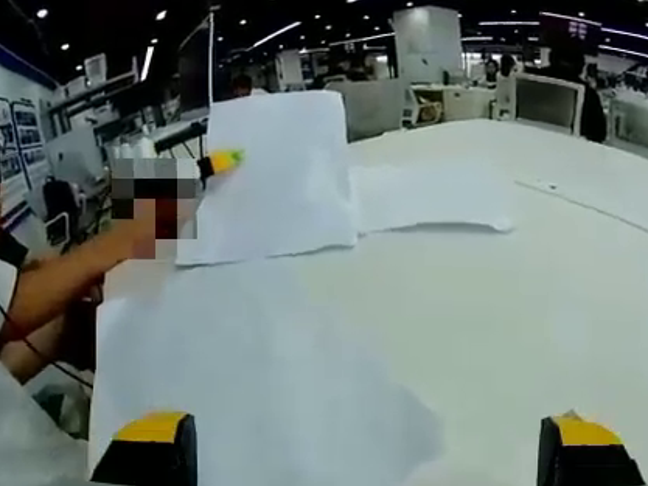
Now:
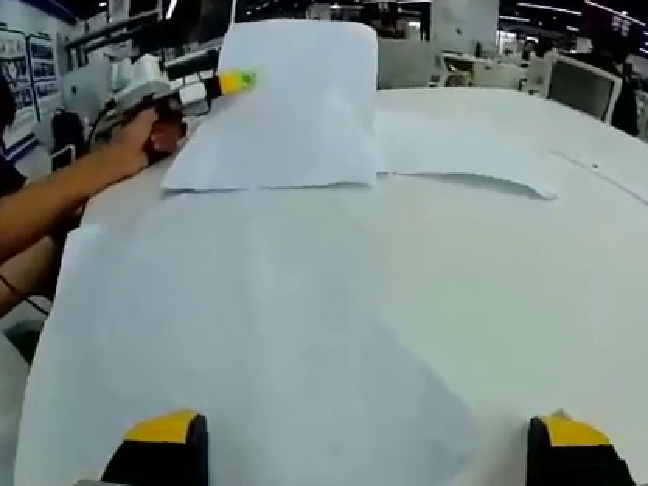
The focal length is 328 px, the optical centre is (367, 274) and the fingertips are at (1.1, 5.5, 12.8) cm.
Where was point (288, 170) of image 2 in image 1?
[281, 238]
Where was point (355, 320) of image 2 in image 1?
[349, 358]
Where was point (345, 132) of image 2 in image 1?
[326, 199]
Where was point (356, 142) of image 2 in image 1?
[337, 207]
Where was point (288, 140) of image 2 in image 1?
[278, 212]
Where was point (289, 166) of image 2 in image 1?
[281, 235]
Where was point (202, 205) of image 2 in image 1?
[214, 277]
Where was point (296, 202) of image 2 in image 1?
[291, 267]
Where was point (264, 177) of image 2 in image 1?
[262, 247]
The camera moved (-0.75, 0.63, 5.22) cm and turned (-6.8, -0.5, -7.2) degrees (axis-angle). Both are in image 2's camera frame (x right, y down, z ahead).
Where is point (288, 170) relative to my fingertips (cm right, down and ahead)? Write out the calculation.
Match in image 1: (281, 238)
Lens distortion: too large to triangulate
Estimated depth: about 28.2 cm
Right of the camera: about -7.2 cm
Down from the camera: about -9.5 cm
Offset = (right, down, depth) - fingertips = (-7.2, -9.5, 28.2) - (1.1, 5.5, 12.8) = (-8.3, -15.0, 15.4) cm
If I closed now, would that point be between the fingertips? no
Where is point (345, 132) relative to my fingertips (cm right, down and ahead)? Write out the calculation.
Match in image 1: (326, 199)
Lens distortion: too large to triangulate
Estimated depth: about 30.3 cm
Right of the camera: about -2.1 cm
Down from the camera: about -14.1 cm
Offset = (right, down, depth) - fingertips = (-2.1, -14.1, 30.3) - (1.1, 5.5, 12.8) = (-3.2, -19.6, 17.5) cm
If I closed now, would that point be between the fingertips? no
